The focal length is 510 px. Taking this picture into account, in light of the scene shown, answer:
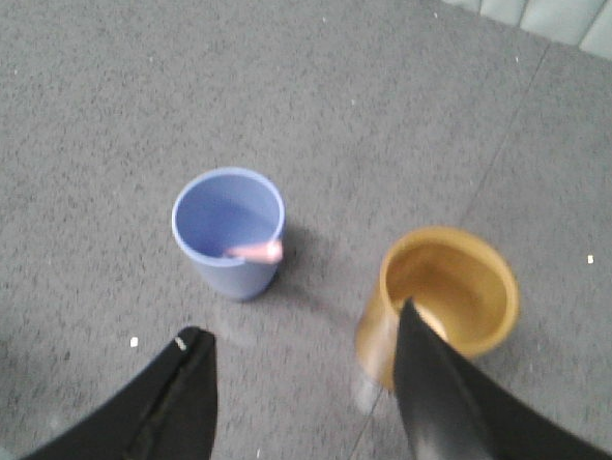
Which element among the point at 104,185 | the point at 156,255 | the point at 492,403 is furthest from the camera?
the point at 104,185

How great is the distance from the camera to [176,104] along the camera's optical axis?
54.0 centimetres

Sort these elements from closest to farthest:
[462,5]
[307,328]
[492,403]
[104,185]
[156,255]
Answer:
[492,403]
[307,328]
[156,255]
[104,185]
[462,5]

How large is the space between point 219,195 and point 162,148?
0.513 feet

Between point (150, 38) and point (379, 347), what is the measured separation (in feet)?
1.47

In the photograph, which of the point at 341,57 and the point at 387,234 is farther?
the point at 341,57

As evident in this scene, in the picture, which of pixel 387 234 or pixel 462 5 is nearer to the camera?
pixel 387 234

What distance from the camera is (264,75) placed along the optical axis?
0.56 m

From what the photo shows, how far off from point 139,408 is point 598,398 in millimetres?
429

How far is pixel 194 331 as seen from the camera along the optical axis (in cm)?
10.9

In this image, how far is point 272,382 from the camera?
40.6cm

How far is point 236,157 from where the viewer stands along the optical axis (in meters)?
0.51

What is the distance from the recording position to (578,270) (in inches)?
18.18

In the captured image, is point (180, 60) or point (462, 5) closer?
point (180, 60)

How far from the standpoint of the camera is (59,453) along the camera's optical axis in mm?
68

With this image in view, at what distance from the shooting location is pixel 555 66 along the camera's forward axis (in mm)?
581

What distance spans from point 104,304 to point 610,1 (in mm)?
582

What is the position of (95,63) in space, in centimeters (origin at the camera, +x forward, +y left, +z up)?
(56.5, 23.5, 18.6)

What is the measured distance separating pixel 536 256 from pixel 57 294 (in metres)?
0.42

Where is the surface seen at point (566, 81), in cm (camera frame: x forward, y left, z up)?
(57.1, -28.7, 16.4)

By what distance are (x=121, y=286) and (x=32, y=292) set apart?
75 mm

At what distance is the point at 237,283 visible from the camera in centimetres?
37.4

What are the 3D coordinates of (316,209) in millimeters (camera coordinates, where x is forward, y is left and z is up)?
(483, -10, 19)
